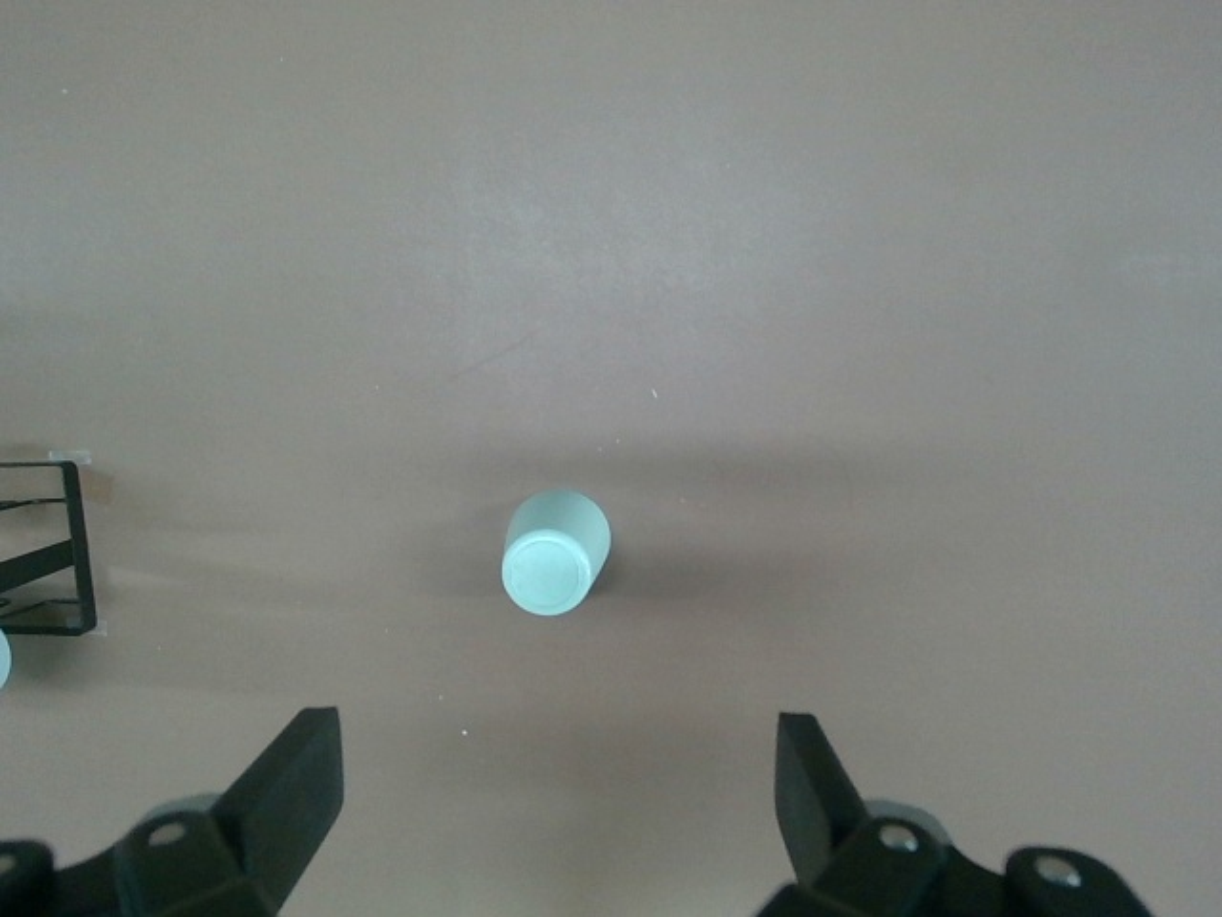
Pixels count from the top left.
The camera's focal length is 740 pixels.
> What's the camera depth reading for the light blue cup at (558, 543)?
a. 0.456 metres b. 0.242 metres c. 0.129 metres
a
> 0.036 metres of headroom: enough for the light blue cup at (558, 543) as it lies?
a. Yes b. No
b
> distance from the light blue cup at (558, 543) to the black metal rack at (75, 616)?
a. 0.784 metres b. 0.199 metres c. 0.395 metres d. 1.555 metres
c
